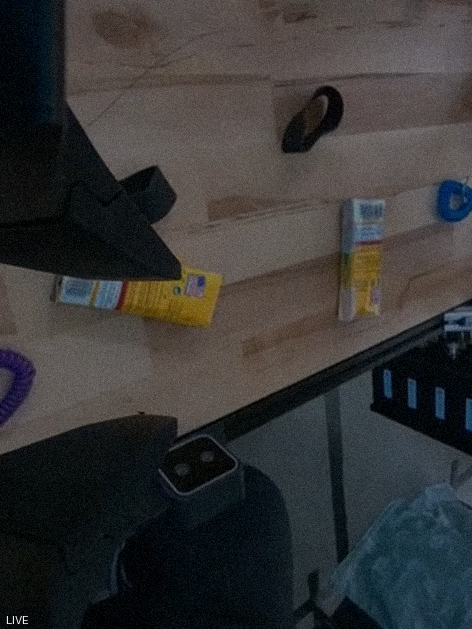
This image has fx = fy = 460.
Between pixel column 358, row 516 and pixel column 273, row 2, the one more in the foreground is pixel column 273, row 2.
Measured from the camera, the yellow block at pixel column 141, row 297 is 10.3 inches away.
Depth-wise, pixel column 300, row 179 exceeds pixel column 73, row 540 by 10.8 inches.
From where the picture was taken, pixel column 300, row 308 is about 14.1 inches away.
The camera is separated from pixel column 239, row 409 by 13.5 inches.
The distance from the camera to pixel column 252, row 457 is 59.8 inches.
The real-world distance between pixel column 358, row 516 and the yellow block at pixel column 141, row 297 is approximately 77.0 inches.
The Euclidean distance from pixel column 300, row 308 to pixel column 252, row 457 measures 49.4 inches.
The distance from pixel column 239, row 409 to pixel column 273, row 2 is 11.0 inches.
